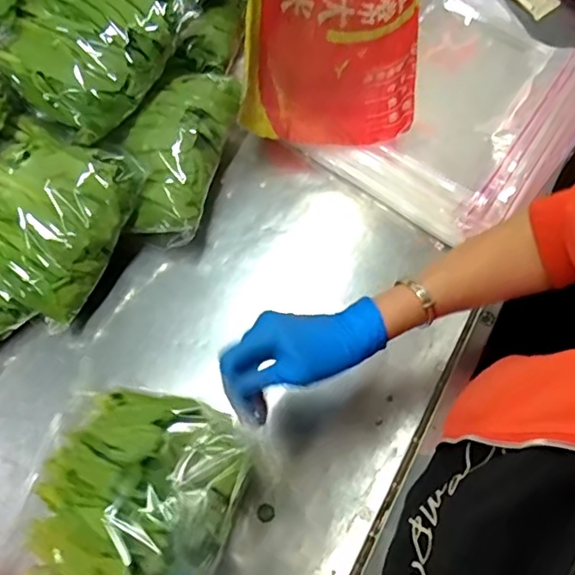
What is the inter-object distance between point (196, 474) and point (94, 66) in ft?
1.38

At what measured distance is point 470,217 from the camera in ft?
2.10

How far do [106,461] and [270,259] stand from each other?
0.29 meters

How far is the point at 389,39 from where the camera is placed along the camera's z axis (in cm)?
71.8

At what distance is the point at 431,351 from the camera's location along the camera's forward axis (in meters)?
0.60

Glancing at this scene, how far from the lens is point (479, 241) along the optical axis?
0.46 meters

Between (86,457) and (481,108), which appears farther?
(481,108)

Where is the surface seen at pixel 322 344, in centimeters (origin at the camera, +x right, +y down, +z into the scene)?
(2.7, 4.4, 44.0)

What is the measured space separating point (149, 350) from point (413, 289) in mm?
295

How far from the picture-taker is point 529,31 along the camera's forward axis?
77.1 cm

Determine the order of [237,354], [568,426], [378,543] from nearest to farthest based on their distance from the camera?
[568,426]
[237,354]
[378,543]

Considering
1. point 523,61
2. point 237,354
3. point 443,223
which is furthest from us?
point 523,61

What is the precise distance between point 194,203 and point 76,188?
120mm

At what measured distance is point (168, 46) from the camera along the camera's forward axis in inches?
24.02

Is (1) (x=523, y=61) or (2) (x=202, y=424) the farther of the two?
(1) (x=523, y=61)

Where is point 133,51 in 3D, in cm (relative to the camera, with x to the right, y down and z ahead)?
(-16.1, -24.7, 59.7)

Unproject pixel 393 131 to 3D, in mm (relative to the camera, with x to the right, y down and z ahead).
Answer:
(123, -181, 662)

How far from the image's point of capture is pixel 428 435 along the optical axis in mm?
551

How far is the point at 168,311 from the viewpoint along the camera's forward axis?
24.73 inches

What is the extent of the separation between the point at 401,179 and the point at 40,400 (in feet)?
1.55

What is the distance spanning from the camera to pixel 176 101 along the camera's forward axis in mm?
640

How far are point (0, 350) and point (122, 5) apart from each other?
39.2cm
